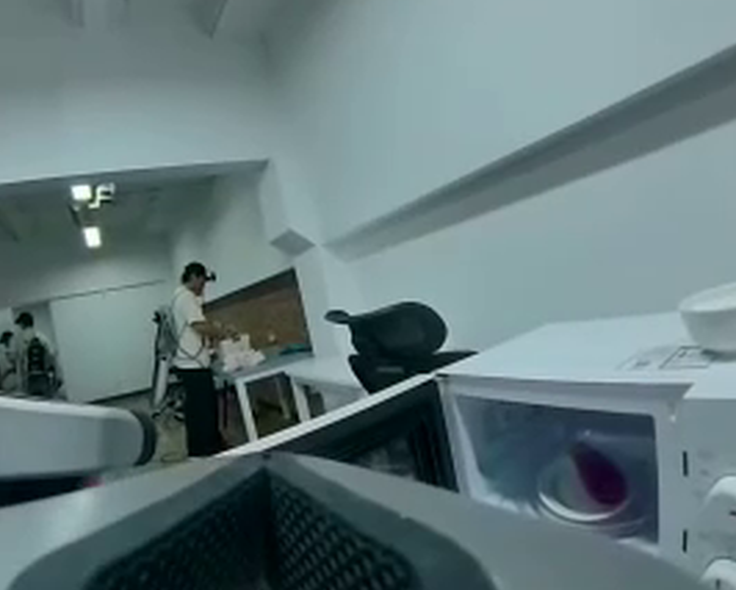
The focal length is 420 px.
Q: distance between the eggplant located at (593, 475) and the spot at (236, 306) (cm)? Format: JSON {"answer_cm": 430.8}
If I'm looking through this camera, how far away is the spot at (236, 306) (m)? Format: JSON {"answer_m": 4.505}
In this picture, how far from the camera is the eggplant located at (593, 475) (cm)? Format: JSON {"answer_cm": 59.1}
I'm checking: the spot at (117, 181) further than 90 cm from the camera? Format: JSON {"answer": true}
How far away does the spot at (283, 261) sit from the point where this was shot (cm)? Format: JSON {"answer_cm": 333.3}
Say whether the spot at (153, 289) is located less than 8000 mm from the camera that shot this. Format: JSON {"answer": true}
